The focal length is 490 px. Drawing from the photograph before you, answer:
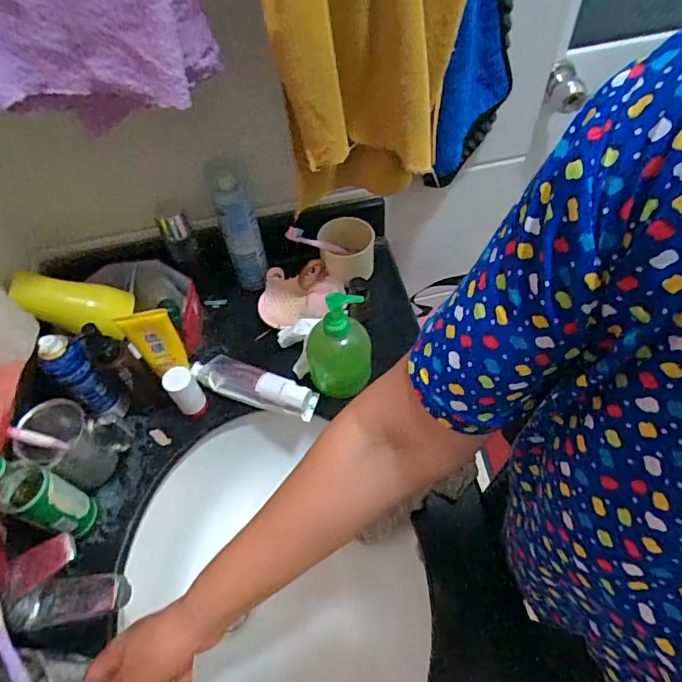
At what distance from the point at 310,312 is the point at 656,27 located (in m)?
0.764

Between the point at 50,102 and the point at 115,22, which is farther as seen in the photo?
the point at 50,102

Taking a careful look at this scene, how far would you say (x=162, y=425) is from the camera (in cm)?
64.1

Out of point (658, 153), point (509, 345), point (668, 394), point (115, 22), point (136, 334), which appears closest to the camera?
point (658, 153)

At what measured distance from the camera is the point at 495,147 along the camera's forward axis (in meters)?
0.753

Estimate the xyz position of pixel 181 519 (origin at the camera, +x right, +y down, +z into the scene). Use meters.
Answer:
(-0.223, 0.251, 0.683)

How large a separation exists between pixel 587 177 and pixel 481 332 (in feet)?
0.314

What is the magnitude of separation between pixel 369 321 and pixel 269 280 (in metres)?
0.164

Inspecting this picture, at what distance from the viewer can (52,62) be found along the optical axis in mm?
382

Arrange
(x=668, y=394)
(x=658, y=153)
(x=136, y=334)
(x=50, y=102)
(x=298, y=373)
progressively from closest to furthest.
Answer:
(x=658, y=153)
(x=668, y=394)
(x=50, y=102)
(x=136, y=334)
(x=298, y=373)

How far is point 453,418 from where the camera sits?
1.026 ft

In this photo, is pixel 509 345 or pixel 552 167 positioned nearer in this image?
pixel 552 167

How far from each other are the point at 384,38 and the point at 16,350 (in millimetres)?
571

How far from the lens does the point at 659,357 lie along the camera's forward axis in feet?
0.740

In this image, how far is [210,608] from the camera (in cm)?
38.4

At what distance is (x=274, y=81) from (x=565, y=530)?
0.516 m

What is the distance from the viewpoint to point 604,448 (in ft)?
0.864

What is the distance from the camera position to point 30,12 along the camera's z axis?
0.354 metres

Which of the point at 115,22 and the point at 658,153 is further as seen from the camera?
the point at 115,22

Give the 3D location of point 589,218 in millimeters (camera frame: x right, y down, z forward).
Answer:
(112, -56, 220)

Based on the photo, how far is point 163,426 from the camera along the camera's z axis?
0.640 meters

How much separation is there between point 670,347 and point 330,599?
1.936ft

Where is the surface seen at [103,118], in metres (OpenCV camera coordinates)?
(-0.217, -0.203, 0.445)
